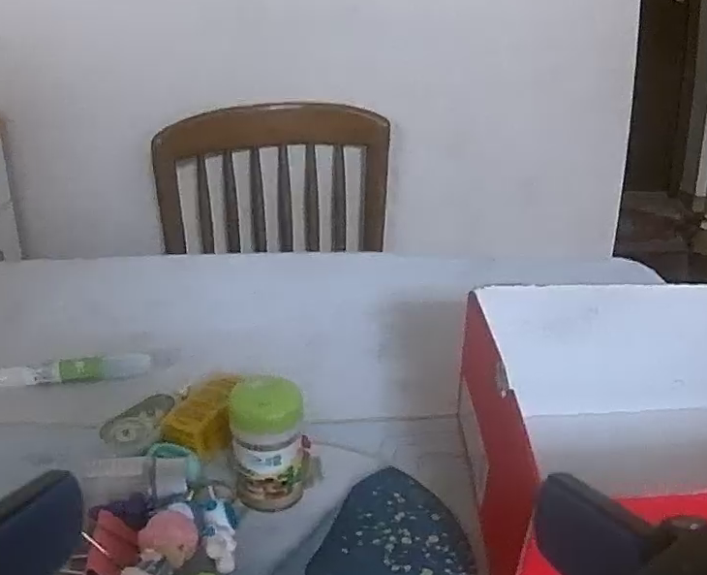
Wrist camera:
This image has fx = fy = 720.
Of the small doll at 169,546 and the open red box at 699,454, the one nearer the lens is the small doll.
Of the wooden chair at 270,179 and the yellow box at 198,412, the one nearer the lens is the yellow box.
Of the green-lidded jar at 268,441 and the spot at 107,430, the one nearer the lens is the green-lidded jar at 268,441.
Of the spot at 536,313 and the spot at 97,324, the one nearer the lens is the spot at 536,313.
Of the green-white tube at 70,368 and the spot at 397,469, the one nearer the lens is the spot at 397,469.
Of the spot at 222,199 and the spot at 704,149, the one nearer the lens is the spot at 222,199.
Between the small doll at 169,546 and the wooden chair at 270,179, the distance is 109.5 centimetres.
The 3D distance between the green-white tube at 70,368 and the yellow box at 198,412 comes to 14.7 centimetres.
